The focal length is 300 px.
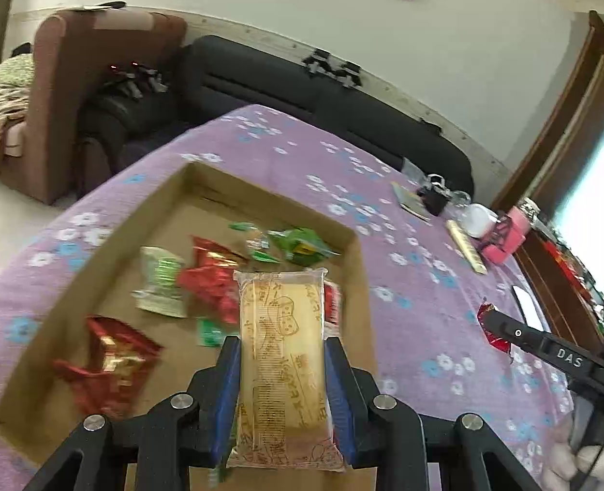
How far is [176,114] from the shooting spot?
1341 mm

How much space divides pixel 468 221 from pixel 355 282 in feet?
1.731

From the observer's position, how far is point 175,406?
0.215 feet

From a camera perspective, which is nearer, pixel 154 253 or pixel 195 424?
pixel 195 424

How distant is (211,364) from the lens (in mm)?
178

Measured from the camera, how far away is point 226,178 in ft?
0.989

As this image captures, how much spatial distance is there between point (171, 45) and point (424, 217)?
5.283 feet

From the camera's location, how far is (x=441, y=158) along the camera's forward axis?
1523mm

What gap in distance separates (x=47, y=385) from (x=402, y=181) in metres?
0.764

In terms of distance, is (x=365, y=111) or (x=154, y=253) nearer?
(x=154, y=253)

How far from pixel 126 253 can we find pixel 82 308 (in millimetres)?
63

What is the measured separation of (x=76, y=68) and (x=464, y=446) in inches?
53.43

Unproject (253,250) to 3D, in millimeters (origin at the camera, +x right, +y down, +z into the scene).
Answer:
(-42, 5, 256)

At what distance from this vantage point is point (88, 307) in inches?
6.15

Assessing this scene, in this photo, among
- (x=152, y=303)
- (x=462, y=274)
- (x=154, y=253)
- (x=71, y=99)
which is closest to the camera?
(x=152, y=303)

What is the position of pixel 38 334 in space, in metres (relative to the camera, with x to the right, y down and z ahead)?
(-0.138, 0.044, 0.105)

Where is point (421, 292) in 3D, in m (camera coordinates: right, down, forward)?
(0.161, 0.061, 0.370)

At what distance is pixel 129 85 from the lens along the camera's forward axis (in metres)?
0.976

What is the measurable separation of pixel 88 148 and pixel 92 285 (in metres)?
1.262

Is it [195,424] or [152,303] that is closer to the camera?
[195,424]

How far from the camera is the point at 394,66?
57.35 inches

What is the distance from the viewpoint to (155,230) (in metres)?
0.246

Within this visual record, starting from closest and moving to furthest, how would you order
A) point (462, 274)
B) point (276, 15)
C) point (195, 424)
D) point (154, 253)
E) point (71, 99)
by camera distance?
point (195, 424) < point (154, 253) < point (462, 274) < point (71, 99) < point (276, 15)
